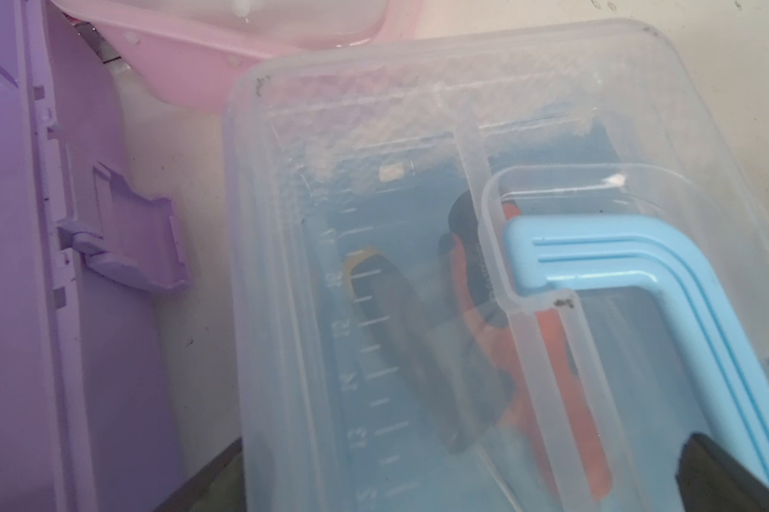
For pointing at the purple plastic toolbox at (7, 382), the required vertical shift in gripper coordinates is down.
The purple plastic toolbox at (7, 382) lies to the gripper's left.
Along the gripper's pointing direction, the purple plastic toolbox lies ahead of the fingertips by 7.0 centimetres.
